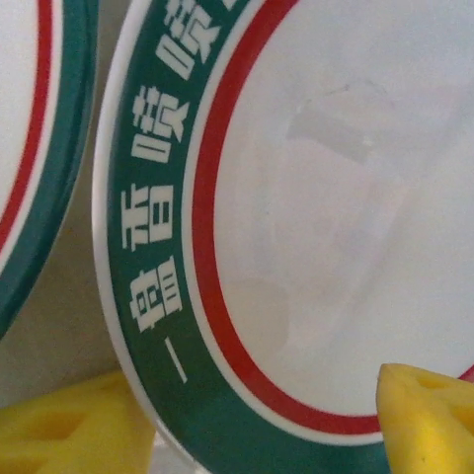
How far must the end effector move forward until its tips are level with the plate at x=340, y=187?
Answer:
2.9 cm
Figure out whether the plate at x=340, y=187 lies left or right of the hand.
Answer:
right
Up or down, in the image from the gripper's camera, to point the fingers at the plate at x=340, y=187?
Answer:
up
